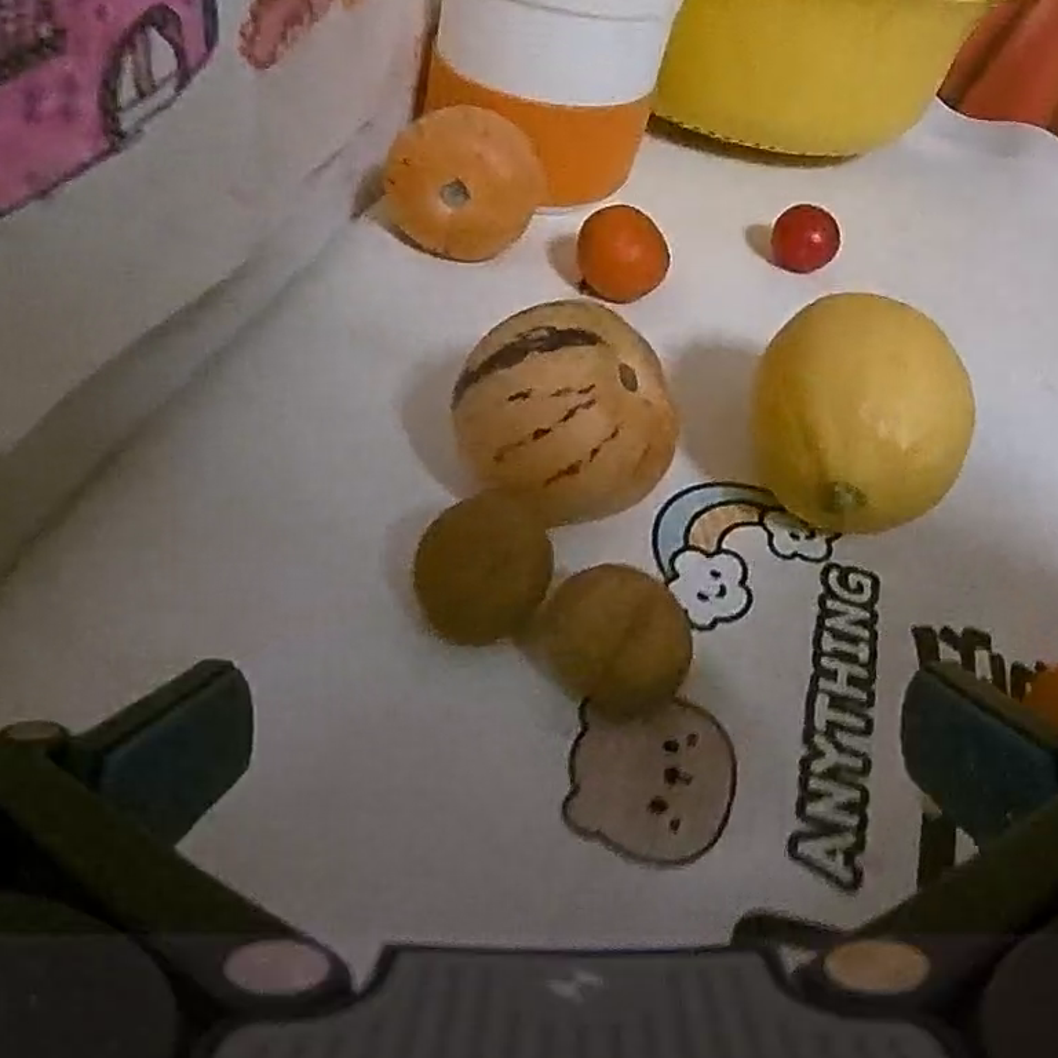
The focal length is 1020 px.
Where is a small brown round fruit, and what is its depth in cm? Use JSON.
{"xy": [486, 553], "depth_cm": 19.3}
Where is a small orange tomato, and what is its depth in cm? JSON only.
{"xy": [617, 248], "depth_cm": 30.2}
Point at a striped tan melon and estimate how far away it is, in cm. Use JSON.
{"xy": [564, 416], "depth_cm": 20.6}
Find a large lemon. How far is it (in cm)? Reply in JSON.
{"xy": [861, 397], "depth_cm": 21.9}
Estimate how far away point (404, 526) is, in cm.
22.2
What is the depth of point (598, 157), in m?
0.340
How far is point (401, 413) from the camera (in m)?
0.252
